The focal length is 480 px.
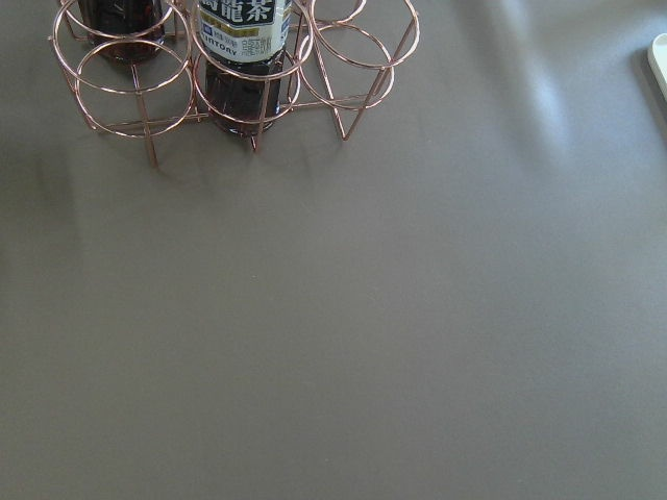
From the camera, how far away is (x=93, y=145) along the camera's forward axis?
0.411 m

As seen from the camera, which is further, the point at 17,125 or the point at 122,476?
the point at 17,125

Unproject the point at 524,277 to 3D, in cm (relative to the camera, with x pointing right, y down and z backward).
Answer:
(18.8, 2.4, -47.9)

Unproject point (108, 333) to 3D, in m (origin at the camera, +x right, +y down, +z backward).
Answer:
(-0.175, 0.063, -0.376)

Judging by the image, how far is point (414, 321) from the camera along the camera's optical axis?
17.31 inches

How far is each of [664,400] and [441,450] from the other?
0.248 meters

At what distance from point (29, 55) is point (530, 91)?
50.0 cm

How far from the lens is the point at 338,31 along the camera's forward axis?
502mm

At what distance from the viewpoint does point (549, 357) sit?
0.463 m

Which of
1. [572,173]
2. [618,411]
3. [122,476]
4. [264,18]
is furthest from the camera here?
[572,173]

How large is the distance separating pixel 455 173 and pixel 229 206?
22.8 cm

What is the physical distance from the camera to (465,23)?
546mm

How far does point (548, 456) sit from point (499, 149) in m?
0.304

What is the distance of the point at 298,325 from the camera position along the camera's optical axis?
0.413 metres

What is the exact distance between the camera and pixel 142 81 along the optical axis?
436mm

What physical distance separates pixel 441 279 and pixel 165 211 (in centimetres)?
25.5

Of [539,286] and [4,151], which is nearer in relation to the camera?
[4,151]

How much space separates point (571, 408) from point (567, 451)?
39mm

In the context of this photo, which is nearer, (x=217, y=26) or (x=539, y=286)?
(x=217, y=26)

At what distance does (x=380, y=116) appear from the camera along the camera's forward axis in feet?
1.601

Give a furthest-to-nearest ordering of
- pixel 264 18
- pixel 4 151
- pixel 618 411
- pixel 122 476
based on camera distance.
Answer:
pixel 618 411 > pixel 4 151 > pixel 122 476 > pixel 264 18

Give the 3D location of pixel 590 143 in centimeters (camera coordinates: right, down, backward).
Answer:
(28.8, -12.3, -54.4)

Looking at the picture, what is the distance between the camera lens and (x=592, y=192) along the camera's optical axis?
527 millimetres
